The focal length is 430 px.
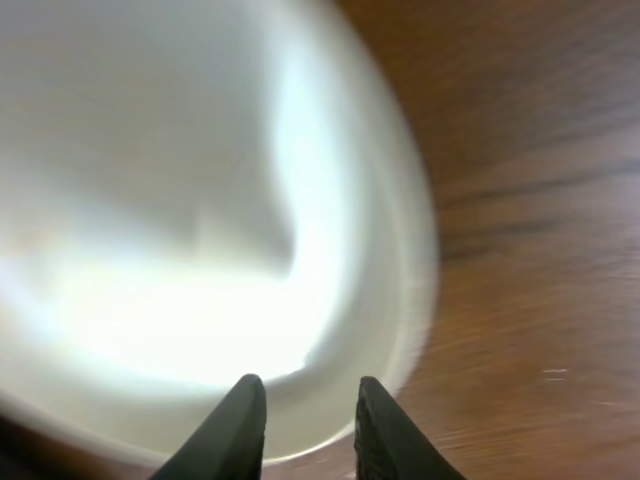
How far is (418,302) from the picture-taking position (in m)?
0.123

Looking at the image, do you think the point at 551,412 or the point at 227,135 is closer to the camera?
the point at 227,135

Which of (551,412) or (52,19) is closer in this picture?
(52,19)

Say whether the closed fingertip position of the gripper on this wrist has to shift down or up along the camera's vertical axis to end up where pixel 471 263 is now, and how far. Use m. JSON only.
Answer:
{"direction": "up", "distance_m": 0.028}

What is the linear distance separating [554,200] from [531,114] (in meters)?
0.022

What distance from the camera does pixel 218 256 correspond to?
0.414ft

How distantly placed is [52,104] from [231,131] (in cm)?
4.8

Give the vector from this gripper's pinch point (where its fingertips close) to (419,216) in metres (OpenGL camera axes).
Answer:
(0.028, 0.040, -0.013)

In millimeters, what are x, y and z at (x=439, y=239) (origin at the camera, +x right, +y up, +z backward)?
(30, 0, -111)

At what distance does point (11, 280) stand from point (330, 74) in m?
0.137

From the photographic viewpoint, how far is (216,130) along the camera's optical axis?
0.104 meters

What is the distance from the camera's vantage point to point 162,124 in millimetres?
106

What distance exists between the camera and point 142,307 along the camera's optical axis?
14.5 cm

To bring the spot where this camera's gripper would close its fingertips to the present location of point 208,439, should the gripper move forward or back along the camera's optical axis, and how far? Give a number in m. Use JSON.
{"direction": "back", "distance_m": 0.030}

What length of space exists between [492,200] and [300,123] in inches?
1.91

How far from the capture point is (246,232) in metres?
0.120

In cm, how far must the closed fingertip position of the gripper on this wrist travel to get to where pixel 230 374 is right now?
6.9

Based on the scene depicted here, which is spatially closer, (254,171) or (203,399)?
(254,171)

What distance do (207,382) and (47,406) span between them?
9.4cm

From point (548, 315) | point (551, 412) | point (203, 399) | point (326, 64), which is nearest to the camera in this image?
point (326, 64)

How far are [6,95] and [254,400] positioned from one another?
0.101 m

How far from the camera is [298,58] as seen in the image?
0.300ft

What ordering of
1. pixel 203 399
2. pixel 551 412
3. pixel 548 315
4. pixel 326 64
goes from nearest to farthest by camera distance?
pixel 326 64
pixel 548 315
pixel 551 412
pixel 203 399

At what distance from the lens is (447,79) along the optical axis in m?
0.090

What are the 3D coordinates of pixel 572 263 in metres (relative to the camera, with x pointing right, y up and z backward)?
(0.062, -0.006, -0.108)

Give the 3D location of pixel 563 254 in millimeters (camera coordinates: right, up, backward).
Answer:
(60, -3, -107)

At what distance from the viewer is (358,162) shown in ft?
0.334
